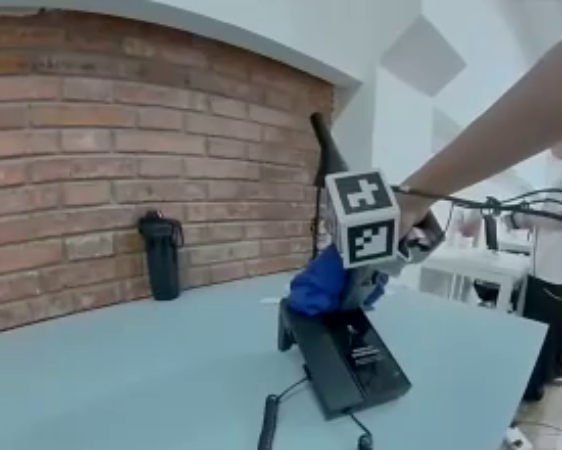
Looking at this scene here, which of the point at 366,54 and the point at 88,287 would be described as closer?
the point at 88,287

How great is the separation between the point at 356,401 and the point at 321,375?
0.052 m

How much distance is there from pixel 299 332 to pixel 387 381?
131mm

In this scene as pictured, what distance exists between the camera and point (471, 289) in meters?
2.159

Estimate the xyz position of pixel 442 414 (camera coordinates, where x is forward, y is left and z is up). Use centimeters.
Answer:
(28.5, -18.7, -22.0)

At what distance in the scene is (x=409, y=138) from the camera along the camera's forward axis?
116.5 cm

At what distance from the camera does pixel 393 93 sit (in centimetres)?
109.2

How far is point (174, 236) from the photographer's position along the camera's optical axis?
75.7 cm

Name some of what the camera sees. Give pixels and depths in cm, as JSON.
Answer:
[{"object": "telephone", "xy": [356, 367], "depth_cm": 34.0}]

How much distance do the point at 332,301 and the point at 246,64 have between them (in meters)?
0.791

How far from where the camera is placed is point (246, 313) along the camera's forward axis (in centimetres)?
65.2

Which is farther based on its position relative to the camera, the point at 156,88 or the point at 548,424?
the point at 548,424

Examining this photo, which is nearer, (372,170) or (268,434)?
(268,434)

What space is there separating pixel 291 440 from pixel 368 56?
1.176 m

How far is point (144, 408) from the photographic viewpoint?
0.333m

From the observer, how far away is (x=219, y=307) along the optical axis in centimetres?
69.5

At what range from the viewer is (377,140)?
3.467ft

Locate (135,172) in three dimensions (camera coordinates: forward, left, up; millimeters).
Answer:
(762, 345, 133)
